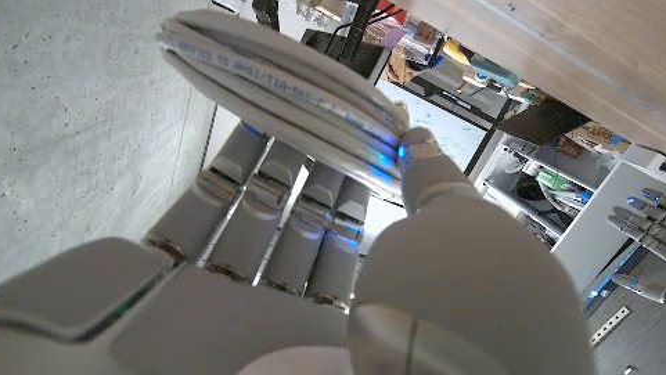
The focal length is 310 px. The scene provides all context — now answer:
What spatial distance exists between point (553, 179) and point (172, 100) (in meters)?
2.340

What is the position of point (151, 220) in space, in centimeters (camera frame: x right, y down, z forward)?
(-93.3, 16.3, 157.1)

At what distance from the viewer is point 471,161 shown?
246.3 centimetres

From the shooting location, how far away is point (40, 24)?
1.804 feet

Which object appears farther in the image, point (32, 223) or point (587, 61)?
point (32, 223)

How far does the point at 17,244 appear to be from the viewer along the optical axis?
640 millimetres

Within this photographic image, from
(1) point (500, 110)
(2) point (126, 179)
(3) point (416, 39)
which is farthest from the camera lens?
(1) point (500, 110)

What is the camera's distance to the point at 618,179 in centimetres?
173.4

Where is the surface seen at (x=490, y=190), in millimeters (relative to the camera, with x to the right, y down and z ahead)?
(1286, 29, 2503)

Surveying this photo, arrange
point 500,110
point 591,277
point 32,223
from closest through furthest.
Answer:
point 32,223 → point 591,277 → point 500,110

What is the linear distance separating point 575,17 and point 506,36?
0.175m

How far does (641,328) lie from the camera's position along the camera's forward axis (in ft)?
5.732

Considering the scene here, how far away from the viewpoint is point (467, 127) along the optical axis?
2399mm

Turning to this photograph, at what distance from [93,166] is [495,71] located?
1.087m

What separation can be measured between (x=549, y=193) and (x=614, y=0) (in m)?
2.241

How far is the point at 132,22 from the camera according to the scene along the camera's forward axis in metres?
0.857

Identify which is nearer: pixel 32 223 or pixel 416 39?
pixel 32 223

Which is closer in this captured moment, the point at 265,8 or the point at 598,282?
the point at 265,8

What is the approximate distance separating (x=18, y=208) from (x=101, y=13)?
1.389ft

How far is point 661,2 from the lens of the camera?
10.50 inches

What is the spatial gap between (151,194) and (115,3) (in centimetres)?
88.7

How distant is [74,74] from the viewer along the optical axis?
672 millimetres

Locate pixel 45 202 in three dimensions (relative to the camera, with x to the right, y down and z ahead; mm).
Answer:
(-651, 34, 693)
